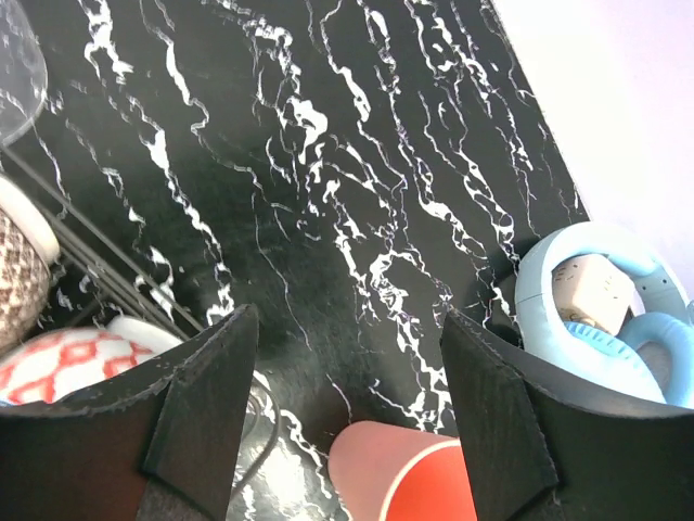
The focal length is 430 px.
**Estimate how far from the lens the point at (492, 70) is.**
44.7 cm

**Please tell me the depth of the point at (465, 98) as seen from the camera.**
42.8 cm

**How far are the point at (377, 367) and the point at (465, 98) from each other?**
28.1 cm

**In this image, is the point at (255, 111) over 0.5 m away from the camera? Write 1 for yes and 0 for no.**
0

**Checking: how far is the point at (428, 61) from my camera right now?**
41.9 cm

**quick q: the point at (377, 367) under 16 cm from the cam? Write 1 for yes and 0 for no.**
0

